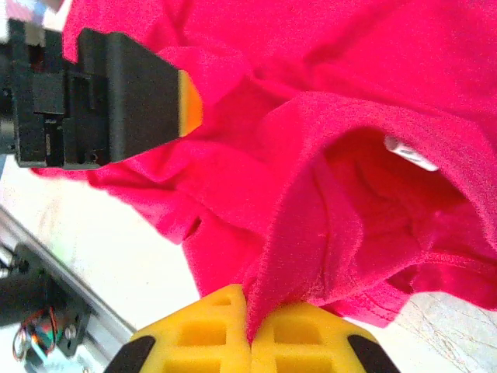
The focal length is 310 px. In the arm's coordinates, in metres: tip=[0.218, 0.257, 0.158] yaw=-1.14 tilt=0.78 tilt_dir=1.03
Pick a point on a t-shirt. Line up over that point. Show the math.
T-shirt: pixel (349, 94)
Spot straight below the gripper: (349, 263)
Offset right in the image ≈ 0.009 m
Offset up in the image ≈ 0.123 m
Image right, in the arm's axes = (cos(yaw), sin(yaw)) = (cos(-1.14), sin(-1.14)) = (0.418, -0.909)
Image up, in the arm's axes = (-sin(yaw), cos(yaw)) = (0.909, 0.418)
Move = offset right * image right + offset up * image up = 0.009 * (0.418, -0.909) + 0.123 * (0.909, 0.418) = (0.116, 0.043) m
New position = tip + move = (0.218, 0.257) + (0.116, 0.043) = (0.334, 0.300) m
Length of the move = sqrt(0.116^2 + 0.043^2) = 0.124 m
Lined up already (within 0.02 m)? 0.124 >= 0.02, so no
